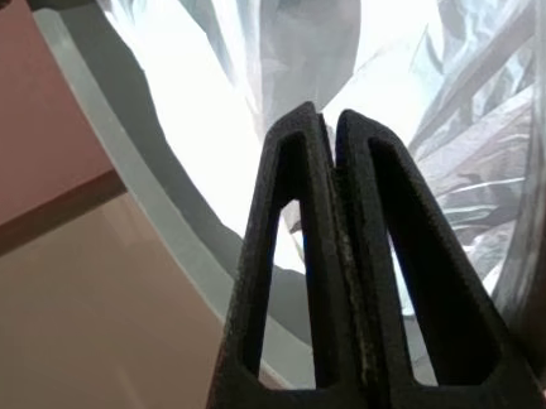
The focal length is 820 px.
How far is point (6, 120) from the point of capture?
0.60 meters

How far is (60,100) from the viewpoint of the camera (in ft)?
2.03

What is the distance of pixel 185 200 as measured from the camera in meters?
0.26

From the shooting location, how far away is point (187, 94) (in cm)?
24.4

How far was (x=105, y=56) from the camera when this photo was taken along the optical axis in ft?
0.87

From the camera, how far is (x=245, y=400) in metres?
0.08

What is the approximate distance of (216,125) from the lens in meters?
0.24

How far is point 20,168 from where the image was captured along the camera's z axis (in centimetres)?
62.9

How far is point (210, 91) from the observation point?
0.774 ft
